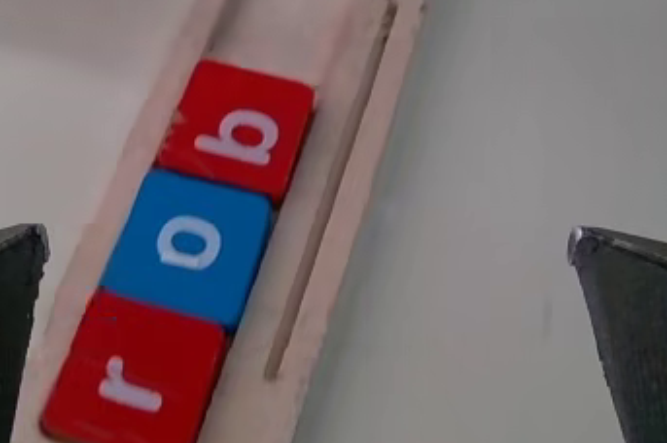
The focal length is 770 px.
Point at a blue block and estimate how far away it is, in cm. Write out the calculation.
Location: (187, 255)
Edges: (126, 225), (256, 266)
Apparent size = sqrt((256 - 126)**2 + (266 - 225)**2) = 136 px
True size ~ 3.1 cm
Distance from the camera = focal length * true size / apparent size = 770 * 3.1 / 136 = 17.6 cm
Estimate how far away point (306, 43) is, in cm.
20.2
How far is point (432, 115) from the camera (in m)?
0.193
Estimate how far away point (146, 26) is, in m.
0.209
